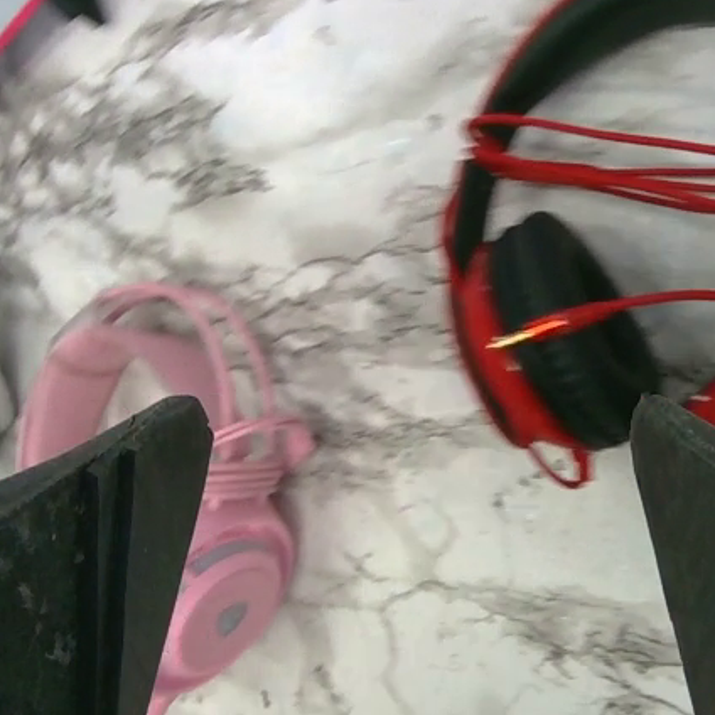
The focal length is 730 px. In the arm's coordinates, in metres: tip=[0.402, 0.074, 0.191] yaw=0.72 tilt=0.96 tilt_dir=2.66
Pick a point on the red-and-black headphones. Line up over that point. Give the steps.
Red-and-black headphones: pixel (560, 361)
Where the gripper would land: (561, 378)
Gap right in the picture: about 0.001 m
Gap up in the picture: about 0.006 m
Picture right, in the arm's axes = (cos(yaw), sin(yaw)) = (cos(0.72), sin(0.72)) = (0.752, 0.659)
Picture up, in the arm's axes = (-sin(yaw), cos(yaw)) = (-0.659, 0.752)
Move = gap right * picture right + gap up * picture up = 0.001 * (0.752, 0.659) + 0.006 * (-0.659, 0.752) = (-0.003, 0.005) m
New position = tip + move = (0.402, 0.074) + (-0.003, 0.005) = (0.399, 0.079) m
Length of the move = sqrt((-0.003)^2 + 0.005^2) = 0.006 m
Lined up to begin with (within 0.02 m)? 0.006 < 0.02, so yes
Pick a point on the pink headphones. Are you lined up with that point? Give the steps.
Pink headphones: pixel (241, 543)
Where the gripper would land: (561, 378)
Gap right in the picture: about -0.168 m
Gap up in the picture: about -0.084 m
Picture right, in the arm's axes = (cos(yaw), sin(yaw)) = (cos(0.72), sin(0.72)) = (0.752, 0.659)
Picture up, in the arm's axes = (-sin(yaw), cos(yaw)) = (-0.659, 0.752)
Move = gap right * picture right + gap up * picture up = -0.168 * (0.752, 0.659) + (-0.084) * (-0.659, 0.752) = (-0.071, -0.174) m
New position = tip + move = (0.402, 0.074) + (-0.071, -0.174) = (0.331, -0.100) m
Length of the move = sqrt((-0.071)^2 + (-0.174)^2) = 0.188 m
Lined up (within 0.02 m)? 0.188 >= 0.02, so no
